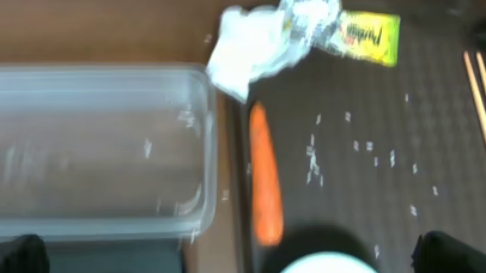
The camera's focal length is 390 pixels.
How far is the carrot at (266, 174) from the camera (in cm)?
38.1
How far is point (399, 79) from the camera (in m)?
0.419
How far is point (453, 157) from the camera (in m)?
0.399
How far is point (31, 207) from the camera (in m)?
0.387
